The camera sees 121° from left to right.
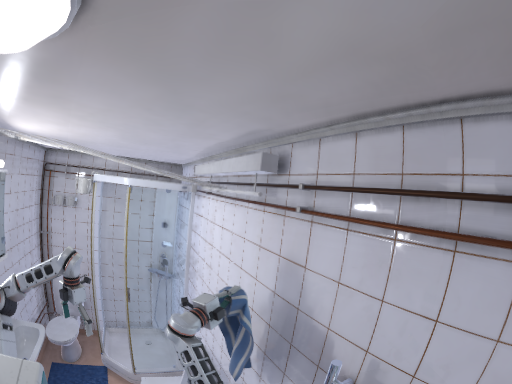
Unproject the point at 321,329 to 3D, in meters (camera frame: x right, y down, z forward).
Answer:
(0.203, 0.425, 0.651)

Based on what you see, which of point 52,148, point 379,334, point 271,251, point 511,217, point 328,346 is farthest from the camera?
point 52,148

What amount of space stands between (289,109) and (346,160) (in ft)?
0.710

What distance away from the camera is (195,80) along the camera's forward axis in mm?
499

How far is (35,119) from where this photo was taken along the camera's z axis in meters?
0.813

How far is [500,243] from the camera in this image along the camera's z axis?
0.848 ft

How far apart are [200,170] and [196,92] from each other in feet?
3.463

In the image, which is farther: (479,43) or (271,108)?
(271,108)

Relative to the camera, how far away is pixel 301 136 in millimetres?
833

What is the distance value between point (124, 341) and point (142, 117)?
2.658 metres

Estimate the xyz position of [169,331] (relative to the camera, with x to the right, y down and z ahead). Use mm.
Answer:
(-233, 376, 553)

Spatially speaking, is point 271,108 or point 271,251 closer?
point 271,108

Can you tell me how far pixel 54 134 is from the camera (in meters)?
1.205

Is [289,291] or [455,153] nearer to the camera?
[455,153]

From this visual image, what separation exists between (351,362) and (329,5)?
78.3 cm

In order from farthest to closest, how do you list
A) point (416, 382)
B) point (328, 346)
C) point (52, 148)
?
point (52, 148), point (328, 346), point (416, 382)

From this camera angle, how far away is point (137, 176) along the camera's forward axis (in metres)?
2.481

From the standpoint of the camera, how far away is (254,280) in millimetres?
1042

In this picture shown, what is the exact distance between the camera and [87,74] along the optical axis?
1.442 ft

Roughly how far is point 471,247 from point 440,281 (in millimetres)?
97

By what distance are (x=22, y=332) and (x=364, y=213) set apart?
7.545ft

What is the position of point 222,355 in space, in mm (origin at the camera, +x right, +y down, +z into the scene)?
(-211, 1028, 1282)

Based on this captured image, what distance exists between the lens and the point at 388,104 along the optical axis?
18.88 inches
